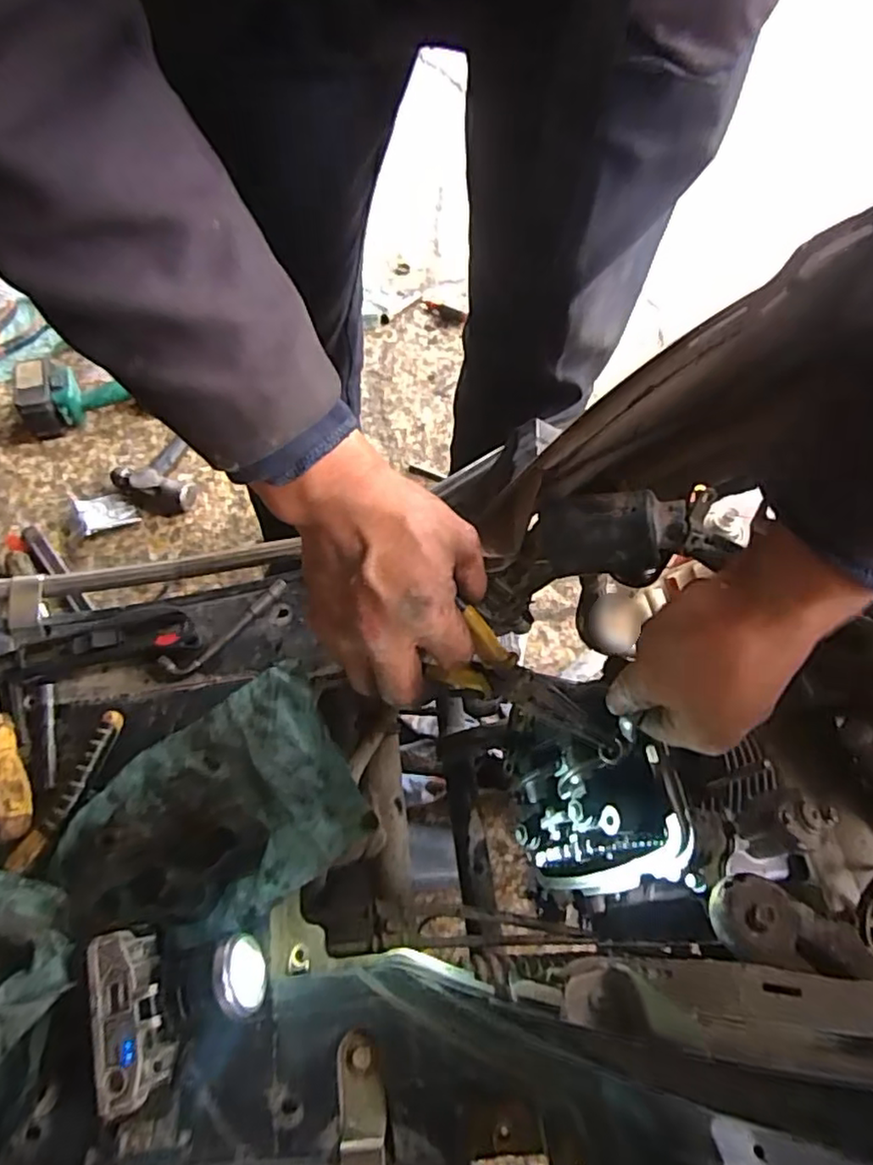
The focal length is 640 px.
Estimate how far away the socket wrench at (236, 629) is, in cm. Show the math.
Edges: (162, 670), (288, 586)
True size across the line of sight: about 11.9 cm
Apparent size = sqrt((288 - 162)^2 + (670 - 586)^2) = 151 px
Depth = focal length * true size / apparent size = 640 * 11.9 / 151 = 50.4 cm
